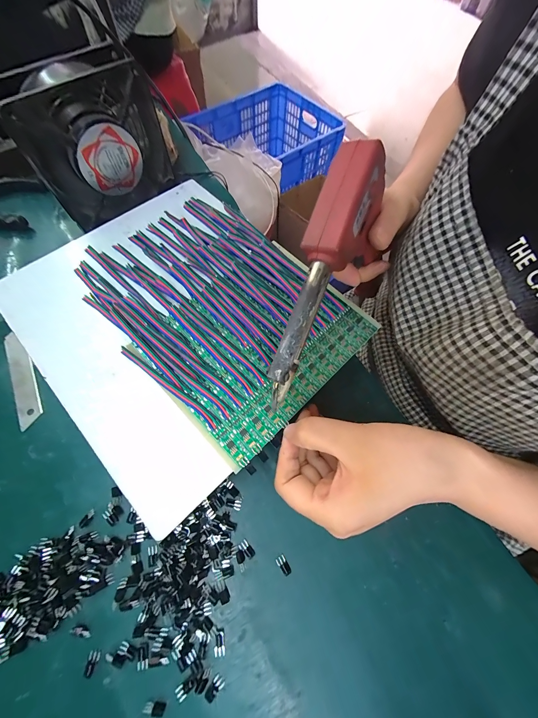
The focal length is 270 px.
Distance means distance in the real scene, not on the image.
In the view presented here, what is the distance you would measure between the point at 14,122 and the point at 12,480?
27.1cm

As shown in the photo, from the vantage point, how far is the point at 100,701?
161 millimetres

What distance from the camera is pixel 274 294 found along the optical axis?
0.237 meters

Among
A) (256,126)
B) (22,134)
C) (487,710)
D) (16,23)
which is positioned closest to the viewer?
(487,710)

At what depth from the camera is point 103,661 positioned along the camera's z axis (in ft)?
0.544

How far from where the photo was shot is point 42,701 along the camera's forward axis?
0.161 metres

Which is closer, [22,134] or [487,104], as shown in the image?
[487,104]

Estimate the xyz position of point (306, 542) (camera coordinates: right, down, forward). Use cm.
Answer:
(2.7, 13.5, 19.7)

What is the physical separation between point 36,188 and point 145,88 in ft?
0.589

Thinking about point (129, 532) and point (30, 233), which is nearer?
point (129, 532)

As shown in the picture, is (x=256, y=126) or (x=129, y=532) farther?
(x=256, y=126)

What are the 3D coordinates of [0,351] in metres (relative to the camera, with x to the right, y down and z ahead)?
(-0.243, -0.007, 0.243)

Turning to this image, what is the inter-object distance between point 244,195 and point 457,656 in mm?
721

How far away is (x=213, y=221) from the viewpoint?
0.262m

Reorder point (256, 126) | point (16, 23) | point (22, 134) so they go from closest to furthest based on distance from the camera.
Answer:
point (22, 134), point (16, 23), point (256, 126)

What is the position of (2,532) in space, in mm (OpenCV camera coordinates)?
(-191, 124, 192)

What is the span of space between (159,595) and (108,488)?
0.265ft

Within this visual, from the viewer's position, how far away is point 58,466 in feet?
0.691

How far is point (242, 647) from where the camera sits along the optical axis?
6.80 inches

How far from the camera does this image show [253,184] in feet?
2.011

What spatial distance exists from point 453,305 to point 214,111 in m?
1.320

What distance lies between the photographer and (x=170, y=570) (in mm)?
181

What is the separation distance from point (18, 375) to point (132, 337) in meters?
0.119
